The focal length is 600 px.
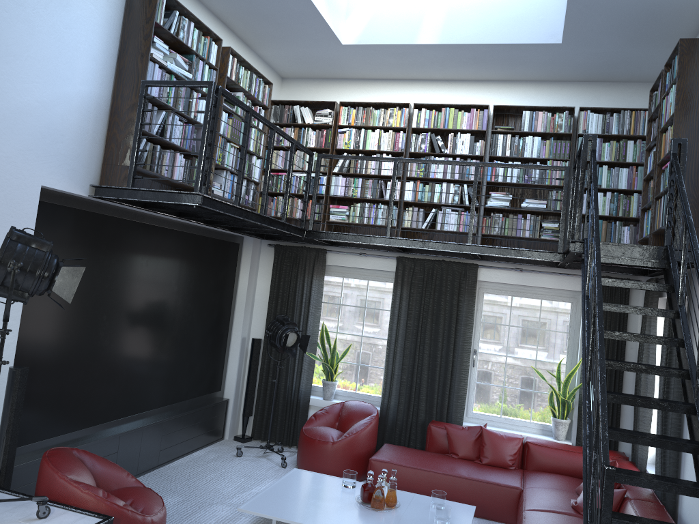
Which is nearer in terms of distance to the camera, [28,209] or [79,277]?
[79,277]

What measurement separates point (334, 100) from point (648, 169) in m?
3.70

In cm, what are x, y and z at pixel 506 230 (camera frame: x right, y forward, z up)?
(170, 655, 7)

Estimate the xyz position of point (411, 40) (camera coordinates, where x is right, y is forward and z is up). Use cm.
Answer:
(64, 626, 204)

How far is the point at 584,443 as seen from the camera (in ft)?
11.2

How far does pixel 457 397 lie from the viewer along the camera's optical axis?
664 cm

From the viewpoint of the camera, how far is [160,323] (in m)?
5.86

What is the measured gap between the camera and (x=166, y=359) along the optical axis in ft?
19.7

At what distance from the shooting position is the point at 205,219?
5.62 m

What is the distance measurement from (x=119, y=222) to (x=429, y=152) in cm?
348

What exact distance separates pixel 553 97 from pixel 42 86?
519cm

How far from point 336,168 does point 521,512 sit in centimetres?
410

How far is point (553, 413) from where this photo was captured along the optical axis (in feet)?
21.3

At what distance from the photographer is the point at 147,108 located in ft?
15.7

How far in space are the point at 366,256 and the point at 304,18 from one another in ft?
9.13

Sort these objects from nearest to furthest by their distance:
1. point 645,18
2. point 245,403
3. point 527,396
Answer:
point 645,18
point 527,396
point 245,403

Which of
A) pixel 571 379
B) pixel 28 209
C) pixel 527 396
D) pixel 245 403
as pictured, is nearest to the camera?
pixel 28 209

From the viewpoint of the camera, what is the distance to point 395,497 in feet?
16.0

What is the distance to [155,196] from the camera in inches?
176

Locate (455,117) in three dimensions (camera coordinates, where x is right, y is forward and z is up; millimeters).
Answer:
(1201, 6844, 1367)

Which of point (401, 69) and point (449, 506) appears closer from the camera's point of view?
point (449, 506)

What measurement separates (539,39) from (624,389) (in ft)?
12.0

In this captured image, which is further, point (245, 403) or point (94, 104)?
point (245, 403)
